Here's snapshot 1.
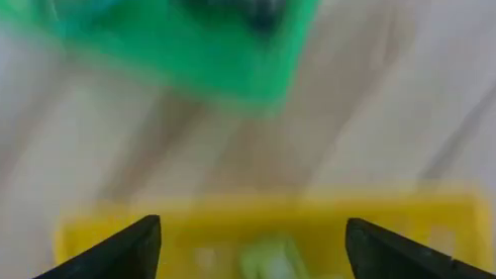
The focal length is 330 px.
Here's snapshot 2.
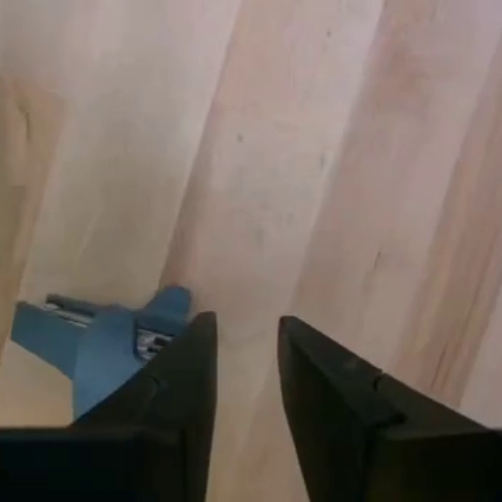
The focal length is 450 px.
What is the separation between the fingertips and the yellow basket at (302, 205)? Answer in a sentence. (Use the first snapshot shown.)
The distance separating the yellow basket at (302, 205) from the fingertips is 6.1cm.
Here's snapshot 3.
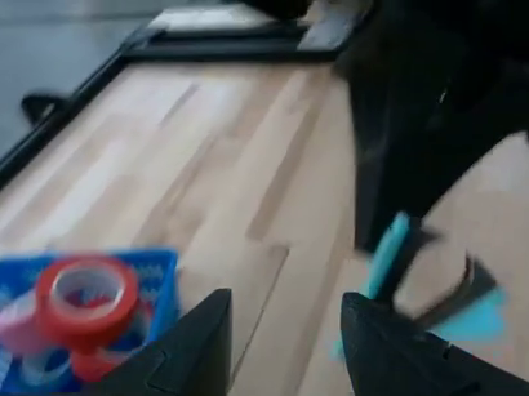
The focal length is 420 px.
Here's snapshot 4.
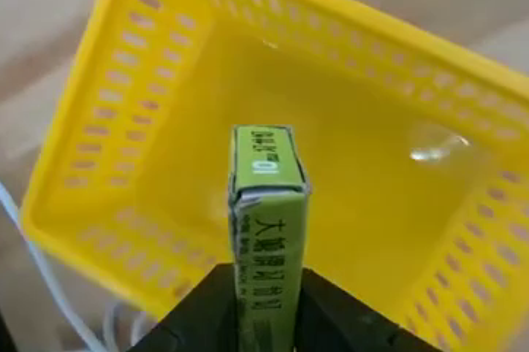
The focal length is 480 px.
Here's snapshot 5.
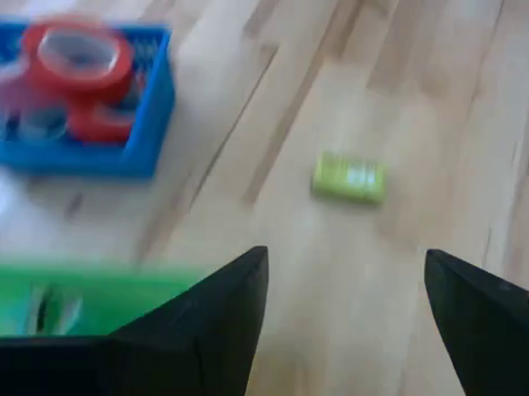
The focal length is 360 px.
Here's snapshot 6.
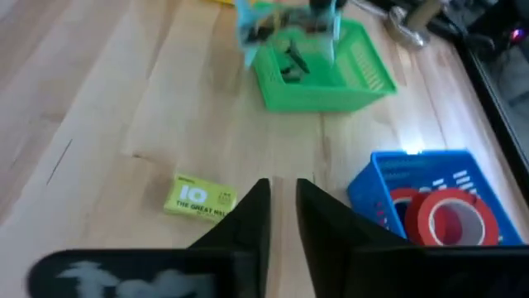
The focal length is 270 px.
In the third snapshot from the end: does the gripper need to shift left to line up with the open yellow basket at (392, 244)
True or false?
false
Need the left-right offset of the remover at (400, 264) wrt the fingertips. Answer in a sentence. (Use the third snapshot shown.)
To be in line with the remover at (400, 264), the fingertips should slide 3.9cm right.
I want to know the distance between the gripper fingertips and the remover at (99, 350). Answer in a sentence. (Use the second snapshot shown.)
The remover at (99, 350) lies roughly 4.0cm from the fingertips.
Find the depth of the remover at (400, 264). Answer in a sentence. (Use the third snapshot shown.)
The remover at (400, 264) lies at roughly 13.5cm from the camera.
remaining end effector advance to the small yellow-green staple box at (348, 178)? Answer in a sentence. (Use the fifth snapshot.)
The forward offset of the small yellow-green staple box at (348, 178) from the gripper's fingertips along the approach axis is 14.3cm.
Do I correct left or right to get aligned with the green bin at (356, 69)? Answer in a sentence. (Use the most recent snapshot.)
Aligning the TCP with the green bin at (356, 69) requires a shift to the right.
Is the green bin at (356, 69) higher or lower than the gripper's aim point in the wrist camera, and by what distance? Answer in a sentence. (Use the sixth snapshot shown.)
In the wrist camera image, the vertical offset of the green bin at (356, 69) from the gripper's pointing line is 2.9cm up.
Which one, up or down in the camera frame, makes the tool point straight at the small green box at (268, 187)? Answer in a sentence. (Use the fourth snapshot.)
In image space, the end effector points at the small green box at (268, 187) after moving up.
